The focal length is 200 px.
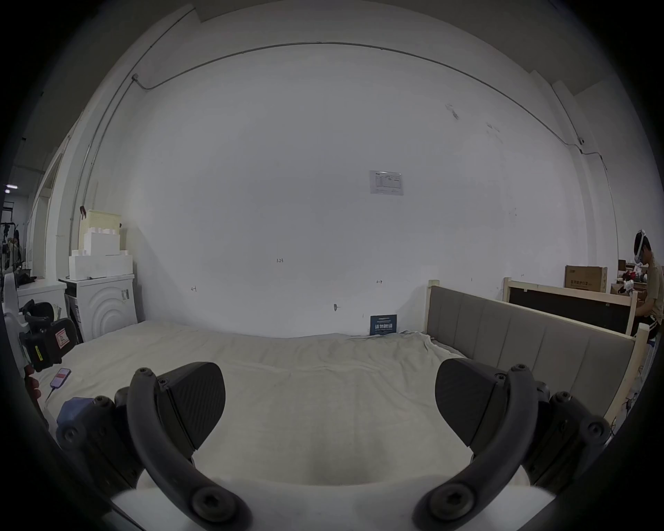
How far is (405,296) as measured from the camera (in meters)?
1.199

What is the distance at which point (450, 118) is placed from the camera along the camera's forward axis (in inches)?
46.19

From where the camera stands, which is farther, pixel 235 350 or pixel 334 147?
pixel 334 147

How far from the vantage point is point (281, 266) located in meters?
1.158

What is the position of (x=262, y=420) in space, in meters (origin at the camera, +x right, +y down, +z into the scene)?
(-0.201, 0.445, 0.429)

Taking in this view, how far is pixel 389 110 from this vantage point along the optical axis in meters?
1.152

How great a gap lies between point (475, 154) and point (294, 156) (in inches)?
57.97

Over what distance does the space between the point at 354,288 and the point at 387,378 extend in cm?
61.4

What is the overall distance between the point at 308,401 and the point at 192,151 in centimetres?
175.6

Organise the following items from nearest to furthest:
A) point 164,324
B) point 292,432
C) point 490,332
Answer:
point 292,432
point 490,332
point 164,324

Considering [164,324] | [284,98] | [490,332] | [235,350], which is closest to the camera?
[490,332]

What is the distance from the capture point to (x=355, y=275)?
1.181 m

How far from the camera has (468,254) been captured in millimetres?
1214

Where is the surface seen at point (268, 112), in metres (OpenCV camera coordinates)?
(-0.472, -1.134, 1.111)

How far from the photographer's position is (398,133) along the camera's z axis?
3.812 ft

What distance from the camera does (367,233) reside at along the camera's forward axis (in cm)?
117.8

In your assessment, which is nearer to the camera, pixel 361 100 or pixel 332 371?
pixel 332 371

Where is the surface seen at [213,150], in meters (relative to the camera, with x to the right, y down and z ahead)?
(-0.870, -0.845, 1.104)

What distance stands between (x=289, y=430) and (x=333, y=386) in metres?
0.250

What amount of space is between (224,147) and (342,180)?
90.2cm

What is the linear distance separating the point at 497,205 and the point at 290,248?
1687 millimetres

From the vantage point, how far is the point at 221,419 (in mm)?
393

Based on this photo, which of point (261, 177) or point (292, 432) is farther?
point (261, 177)
